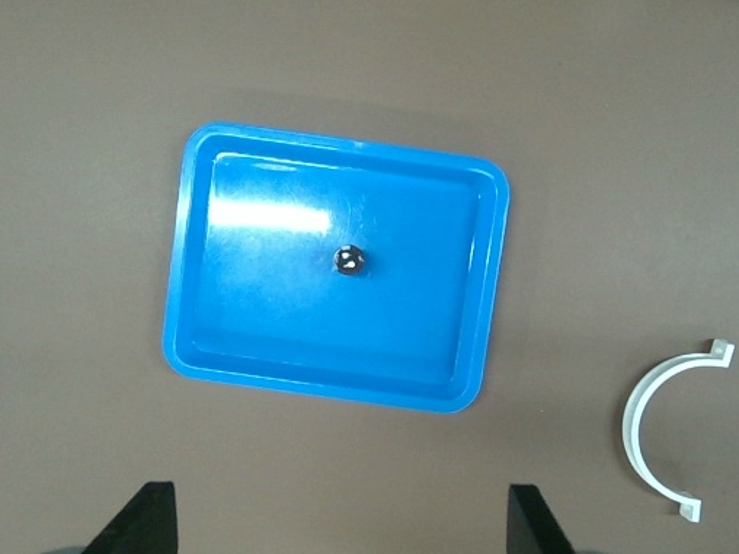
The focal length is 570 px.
**What's the distance from my viewpoint to the surface at (261, 285)?**
23.9 inches

**What's the distance from my viewpoint to the surface at (383, 393)?**
23.0 inches

**What's the distance from my viewpoint to the surface at (696, 359)?**
23.2 inches

